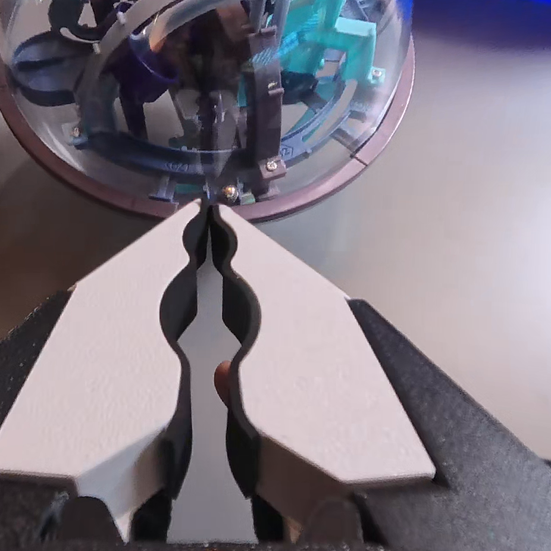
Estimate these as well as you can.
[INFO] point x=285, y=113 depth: 15.4 cm.
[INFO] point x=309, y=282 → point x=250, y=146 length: 6.4 cm.
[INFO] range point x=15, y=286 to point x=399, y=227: 19.0 cm.
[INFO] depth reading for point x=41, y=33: 13.9 cm.
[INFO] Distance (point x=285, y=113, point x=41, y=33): 8.2 cm.
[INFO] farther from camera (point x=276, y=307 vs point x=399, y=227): Point x=399, y=227.
